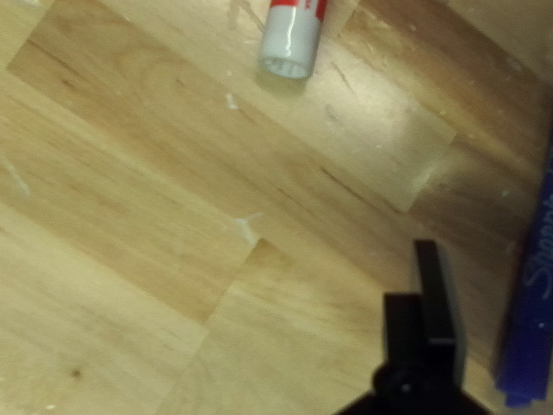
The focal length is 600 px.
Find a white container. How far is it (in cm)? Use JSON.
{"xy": [277, 48], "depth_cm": 19.5}
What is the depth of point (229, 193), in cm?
20.4
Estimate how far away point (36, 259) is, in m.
0.193
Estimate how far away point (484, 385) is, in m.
0.223
